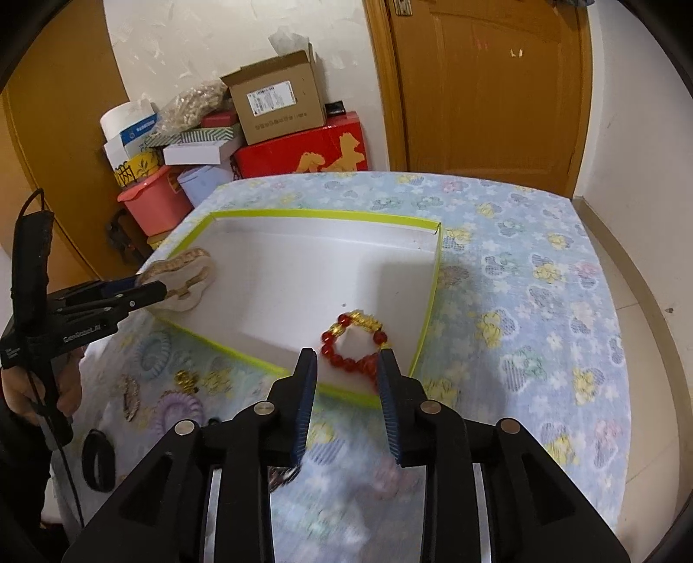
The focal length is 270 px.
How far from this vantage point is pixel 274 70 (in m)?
0.517

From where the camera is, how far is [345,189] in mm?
330

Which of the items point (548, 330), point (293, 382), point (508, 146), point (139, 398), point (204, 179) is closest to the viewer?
point (293, 382)

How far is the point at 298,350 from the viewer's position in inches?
7.45

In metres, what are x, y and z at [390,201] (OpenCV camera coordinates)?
(0.053, -0.104, 0.296)

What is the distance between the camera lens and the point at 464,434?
6.2 cm

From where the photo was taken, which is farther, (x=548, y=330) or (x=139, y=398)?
(x=139, y=398)

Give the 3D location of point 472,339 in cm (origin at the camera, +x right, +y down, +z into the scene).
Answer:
(9.0, 3.5, 17.1)

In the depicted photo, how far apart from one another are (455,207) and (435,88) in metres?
0.691

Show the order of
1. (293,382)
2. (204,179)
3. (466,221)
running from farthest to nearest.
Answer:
(204,179) → (466,221) → (293,382)

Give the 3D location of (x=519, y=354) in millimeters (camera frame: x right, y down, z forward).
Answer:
(122, 45, 153)

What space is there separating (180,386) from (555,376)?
0.291 meters

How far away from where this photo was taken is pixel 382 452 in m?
0.135

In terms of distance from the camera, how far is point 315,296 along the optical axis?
22.1 centimetres

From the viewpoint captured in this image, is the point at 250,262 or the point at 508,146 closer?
the point at 250,262

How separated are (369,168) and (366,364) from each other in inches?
35.97

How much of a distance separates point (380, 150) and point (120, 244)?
0.986 metres

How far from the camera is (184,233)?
0.357 meters

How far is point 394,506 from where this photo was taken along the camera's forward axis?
0.111 m

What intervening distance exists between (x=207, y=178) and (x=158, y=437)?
72.7cm

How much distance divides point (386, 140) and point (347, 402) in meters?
0.920

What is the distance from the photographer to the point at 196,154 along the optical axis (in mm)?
602

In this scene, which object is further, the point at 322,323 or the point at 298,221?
the point at 298,221
